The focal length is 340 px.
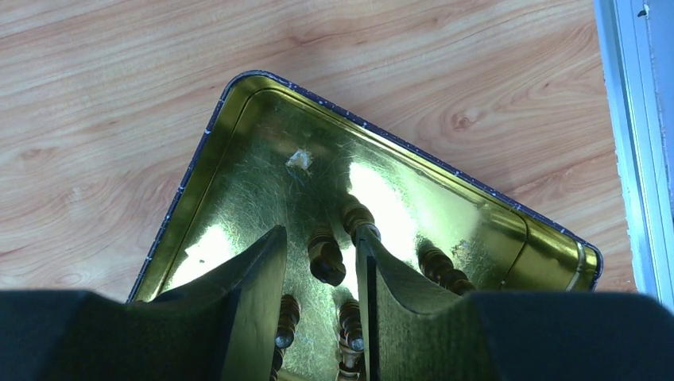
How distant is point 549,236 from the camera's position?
0.526 ft

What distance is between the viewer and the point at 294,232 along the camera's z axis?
181 millimetres

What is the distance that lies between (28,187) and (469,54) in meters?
0.23

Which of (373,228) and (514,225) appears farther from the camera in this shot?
(514,225)

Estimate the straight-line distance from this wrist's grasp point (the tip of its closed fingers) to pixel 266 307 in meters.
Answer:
0.05

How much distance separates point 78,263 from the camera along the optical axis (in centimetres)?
17.7

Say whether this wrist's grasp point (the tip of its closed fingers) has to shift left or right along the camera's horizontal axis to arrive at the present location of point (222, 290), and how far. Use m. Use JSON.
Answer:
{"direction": "left", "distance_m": 0.019}

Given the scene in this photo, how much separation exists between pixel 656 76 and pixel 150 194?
31.5 centimetres

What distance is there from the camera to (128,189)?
0.568 feet

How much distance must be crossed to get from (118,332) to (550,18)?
0.22m

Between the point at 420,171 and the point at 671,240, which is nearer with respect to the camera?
the point at 420,171

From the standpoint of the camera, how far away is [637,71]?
0.20m

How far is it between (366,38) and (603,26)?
14.9cm

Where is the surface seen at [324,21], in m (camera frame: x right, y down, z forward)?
(-0.004, -0.082, 0.167)

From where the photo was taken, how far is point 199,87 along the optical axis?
0.551ft

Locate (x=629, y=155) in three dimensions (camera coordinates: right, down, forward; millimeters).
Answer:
(192, -21, 219)

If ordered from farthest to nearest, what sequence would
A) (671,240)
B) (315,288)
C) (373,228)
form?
1. (671,240)
2. (315,288)
3. (373,228)

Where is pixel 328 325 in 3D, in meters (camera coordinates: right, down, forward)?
(-0.003, 0.078, 0.193)

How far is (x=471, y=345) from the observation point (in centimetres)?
3.3

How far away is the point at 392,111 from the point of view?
177 mm

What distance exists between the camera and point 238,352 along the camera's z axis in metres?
0.07

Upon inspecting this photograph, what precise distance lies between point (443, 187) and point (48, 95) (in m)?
0.20

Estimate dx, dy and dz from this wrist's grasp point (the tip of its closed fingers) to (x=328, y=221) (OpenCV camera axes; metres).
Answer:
(0.003, -0.002, 0.032)

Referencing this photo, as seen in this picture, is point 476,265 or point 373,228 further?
point 476,265

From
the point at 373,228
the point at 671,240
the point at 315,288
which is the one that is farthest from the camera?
the point at 671,240

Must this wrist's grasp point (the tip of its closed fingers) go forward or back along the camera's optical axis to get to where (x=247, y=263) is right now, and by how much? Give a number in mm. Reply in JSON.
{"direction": "back", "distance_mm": 51}

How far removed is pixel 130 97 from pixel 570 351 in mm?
191
